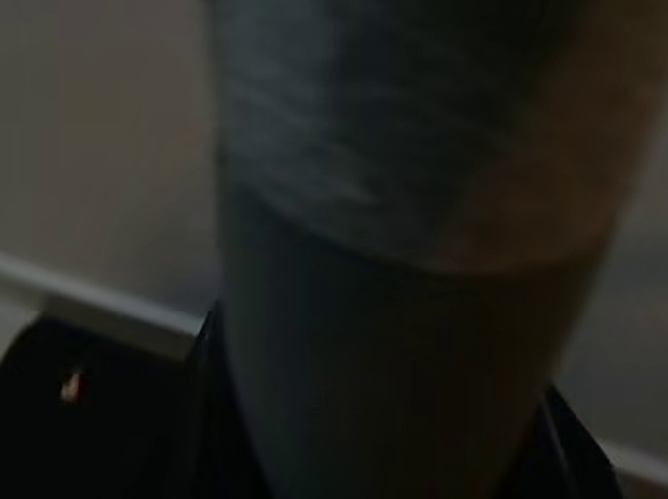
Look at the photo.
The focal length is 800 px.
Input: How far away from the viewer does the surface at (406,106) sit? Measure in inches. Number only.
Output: 2.9
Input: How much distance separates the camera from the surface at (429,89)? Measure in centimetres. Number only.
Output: 7.5
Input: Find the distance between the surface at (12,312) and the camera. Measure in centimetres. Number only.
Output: 86.5
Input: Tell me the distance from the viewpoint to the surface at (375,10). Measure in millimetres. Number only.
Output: 72
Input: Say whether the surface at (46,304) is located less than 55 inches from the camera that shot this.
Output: yes
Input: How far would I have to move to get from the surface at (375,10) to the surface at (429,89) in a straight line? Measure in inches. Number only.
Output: 0.4
